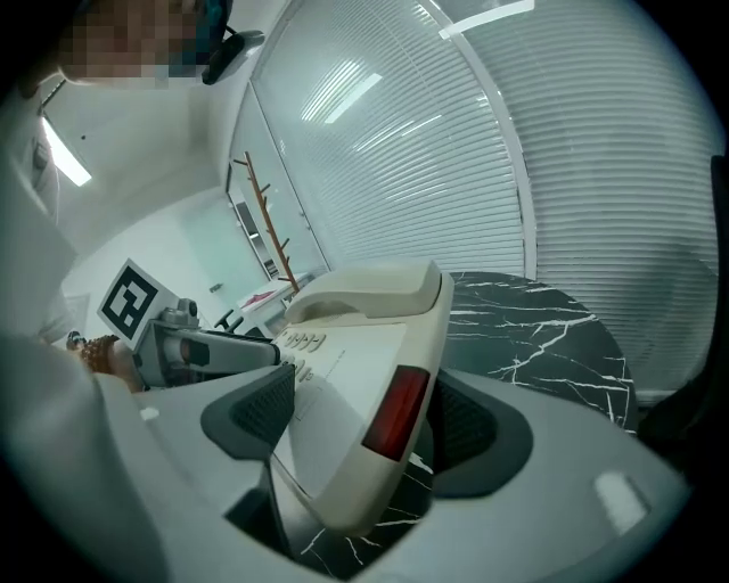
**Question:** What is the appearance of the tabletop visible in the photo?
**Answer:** Dark with white marble-like veins

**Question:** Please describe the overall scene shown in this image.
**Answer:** A gripper with dark pads holds a cream-coloured desk telephone above a dark, white-veined table. Another gripper-like device bearing a black-and-white square marker is seen to the left. Behind them are glass partitions with horizontal blinds, a wooden coat stand and bright ceiling lights, and a person's face is blurred out at the upper left.

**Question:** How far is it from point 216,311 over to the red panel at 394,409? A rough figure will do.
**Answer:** 3678 millimeters

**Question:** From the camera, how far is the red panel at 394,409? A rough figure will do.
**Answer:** 59 millimeters

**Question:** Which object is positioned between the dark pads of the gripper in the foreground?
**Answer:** A desk telephone

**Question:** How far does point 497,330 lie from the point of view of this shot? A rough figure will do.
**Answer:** 315 millimeters

